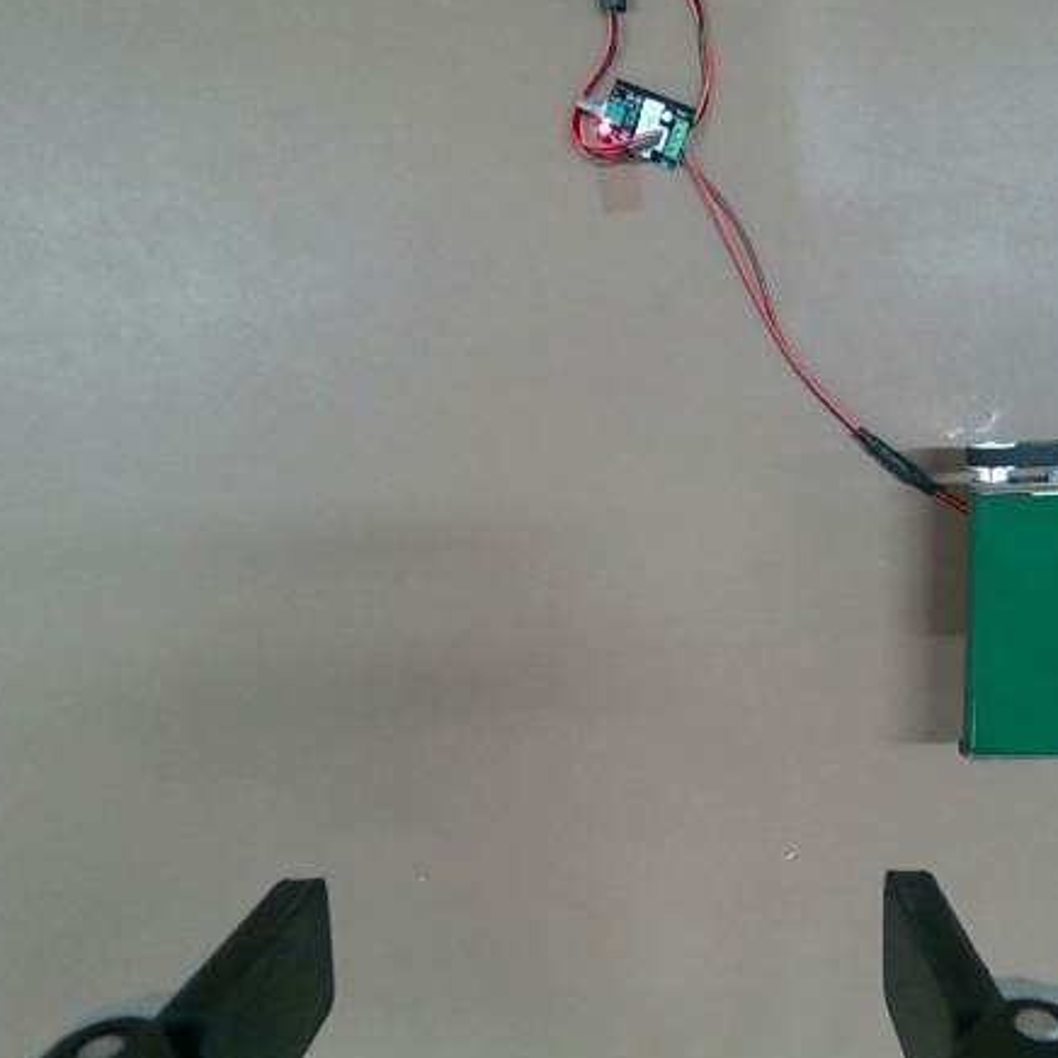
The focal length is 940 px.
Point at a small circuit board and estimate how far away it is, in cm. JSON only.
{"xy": [634, 112], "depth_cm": 52.5}
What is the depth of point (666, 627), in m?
0.597
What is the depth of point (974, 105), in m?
0.527
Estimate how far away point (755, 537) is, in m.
0.583
